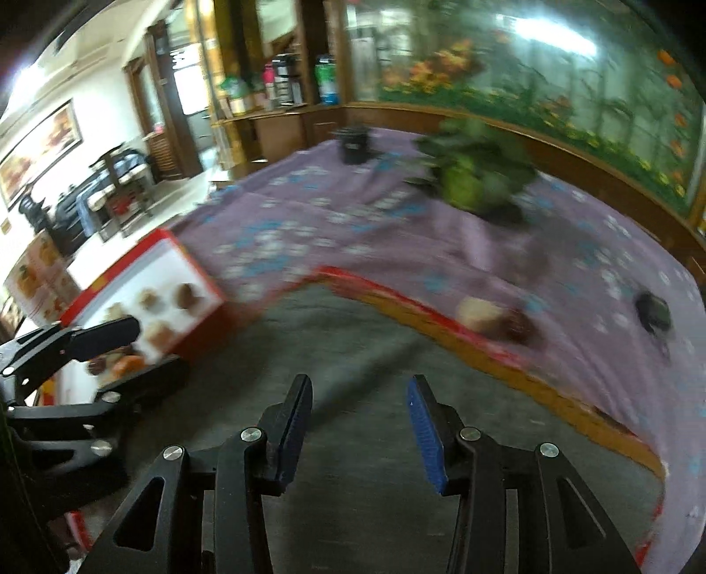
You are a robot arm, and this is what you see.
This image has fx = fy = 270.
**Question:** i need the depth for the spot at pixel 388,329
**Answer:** ~0.192m

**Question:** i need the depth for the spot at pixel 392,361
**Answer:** ~0.176m

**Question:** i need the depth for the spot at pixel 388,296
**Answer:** ~0.207m

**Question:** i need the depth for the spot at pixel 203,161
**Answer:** ~2.988m

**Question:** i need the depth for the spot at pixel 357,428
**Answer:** ~0.154m

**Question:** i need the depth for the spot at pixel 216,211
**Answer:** ~0.361m

